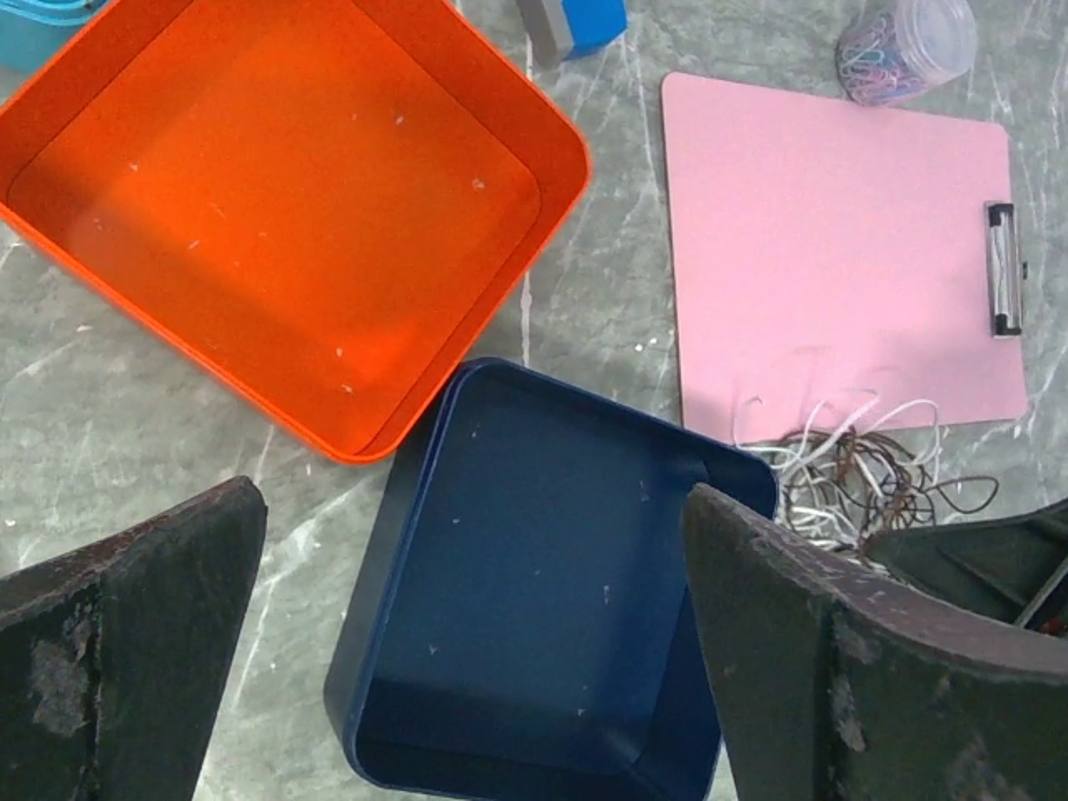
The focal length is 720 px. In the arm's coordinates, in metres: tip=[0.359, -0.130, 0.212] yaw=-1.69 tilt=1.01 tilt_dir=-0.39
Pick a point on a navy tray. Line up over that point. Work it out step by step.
Navy tray: pixel (518, 683)
Going straight down, the gripper lands at: (315, 468)
Gap right in the image ≈ 0.106 m
Gap up in the image ≈ -0.111 m
Image right, in the arm's axes = (cos(yaw), sin(yaw)) = (cos(-1.69), sin(-1.69)) = (-0.119, -0.993)
Image up, in the arm's axes = (-sin(yaw), cos(yaw)) = (0.993, -0.119)
Move = gap right × image right + gap up × image up = 0.106 × (-0.119, -0.993) + (-0.111) × (0.993, -0.119) = (-0.123, -0.092) m
Target = tip + move = (0.359, -0.130) + (-0.123, -0.092) = (0.236, -0.222) m
Length of the move = √((-0.123)² + (-0.092)²) = 0.154 m
Already lined up (within 0.02 m)? 0.154 ≥ 0.02, so no
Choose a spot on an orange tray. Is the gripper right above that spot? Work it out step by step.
Orange tray: pixel (296, 171)
Going straight down, the gripper lands at: (315, 468)
Gap right in the image ≈ -0.014 m
Gap up in the image ≈ 0.138 m
Image right, in the arm's axes = (cos(yaw), sin(yaw)) = (cos(-1.69), sin(-1.69)) = (-0.119, -0.993)
Image up, in the arm's axes = (-sin(yaw), cos(yaw)) = (0.993, -0.119)
Move = gap right × image right + gap up × image up = -0.014 × (-0.119, -0.993) + 0.138 × (0.993, -0.119) = (0.139, -0.003) m
Target = tip + move = (0.359, -0.130) + (0.139, -0.003) = (0.498, -0.133) m
Length of the move = √(0.139² + (-0.003)²) = 0.139 m
Lined up (within 0.02 m)? 0.139 ≥ 0.02, so no
